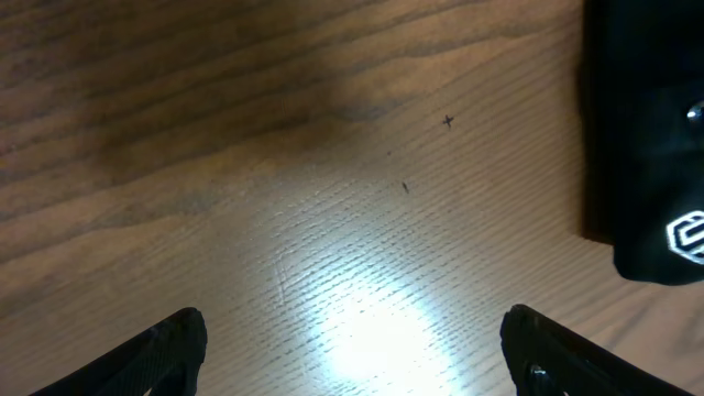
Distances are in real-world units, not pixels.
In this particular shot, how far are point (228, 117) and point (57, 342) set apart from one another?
4.74 inches

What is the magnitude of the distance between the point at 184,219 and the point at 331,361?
99 mm

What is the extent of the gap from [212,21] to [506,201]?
0.535 feet

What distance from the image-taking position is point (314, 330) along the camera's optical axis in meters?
0.176

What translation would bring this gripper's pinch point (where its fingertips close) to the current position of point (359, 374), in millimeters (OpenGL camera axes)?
(3, -58, -89)

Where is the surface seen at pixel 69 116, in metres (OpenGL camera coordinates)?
(-0.112, 0.032, -0.139)

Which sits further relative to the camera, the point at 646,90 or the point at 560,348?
the point at 646,90

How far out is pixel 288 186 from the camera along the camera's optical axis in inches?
6.39

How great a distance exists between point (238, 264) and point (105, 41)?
0.344 ft

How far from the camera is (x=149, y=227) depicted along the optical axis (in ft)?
0.497

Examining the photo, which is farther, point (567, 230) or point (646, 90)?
point (567, 230)

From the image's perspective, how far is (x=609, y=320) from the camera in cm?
21.8

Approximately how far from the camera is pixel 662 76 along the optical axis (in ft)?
0.519

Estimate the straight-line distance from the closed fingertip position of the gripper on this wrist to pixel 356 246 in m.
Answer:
0.079

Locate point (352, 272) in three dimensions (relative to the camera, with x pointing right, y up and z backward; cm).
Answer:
(-0.1, -3.6, -17.5)

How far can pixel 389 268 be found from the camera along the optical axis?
0.589 feet

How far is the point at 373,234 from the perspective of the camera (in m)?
0.175

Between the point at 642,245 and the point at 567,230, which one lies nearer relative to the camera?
the point at 642,245

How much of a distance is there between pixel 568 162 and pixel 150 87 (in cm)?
20.7

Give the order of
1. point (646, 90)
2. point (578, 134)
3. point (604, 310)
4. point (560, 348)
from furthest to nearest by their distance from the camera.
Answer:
point (604, 310), point (578, 134), point (646, 90), point (560, 348)

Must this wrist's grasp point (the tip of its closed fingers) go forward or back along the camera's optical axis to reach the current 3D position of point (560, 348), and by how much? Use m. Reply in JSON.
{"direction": "back", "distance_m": 0.024}

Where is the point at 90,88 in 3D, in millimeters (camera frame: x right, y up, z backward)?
(-104, 43, -139)

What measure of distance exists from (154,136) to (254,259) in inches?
2.64

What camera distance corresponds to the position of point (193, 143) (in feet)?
0.495

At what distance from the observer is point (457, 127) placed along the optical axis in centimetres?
17.6

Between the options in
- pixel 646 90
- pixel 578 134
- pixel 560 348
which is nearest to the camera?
pixel 560 348

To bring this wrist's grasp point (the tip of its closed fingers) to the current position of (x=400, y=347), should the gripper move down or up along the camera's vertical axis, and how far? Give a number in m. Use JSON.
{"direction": "down", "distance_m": 0.045}
